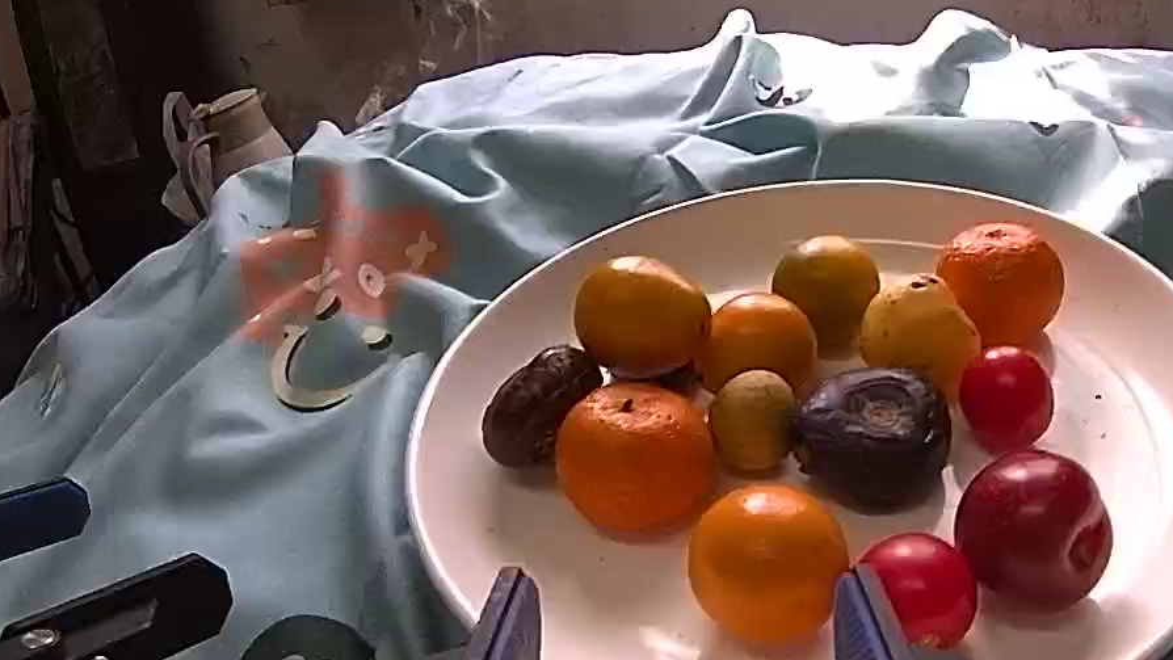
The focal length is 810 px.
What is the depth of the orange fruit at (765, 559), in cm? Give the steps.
Actual span ≈ 3.8 cm
Endpoints: (736, 640), (792, 487)
Span in the image = √((792 − 736)² + (640 − 487)²) = 163 px
Distance = focal length × actual span ÷ span in the image = 810 × 3.8 ÷ 163 = 18.9 cm
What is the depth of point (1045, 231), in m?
0.288
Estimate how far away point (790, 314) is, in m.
0.254
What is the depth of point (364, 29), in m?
1.235
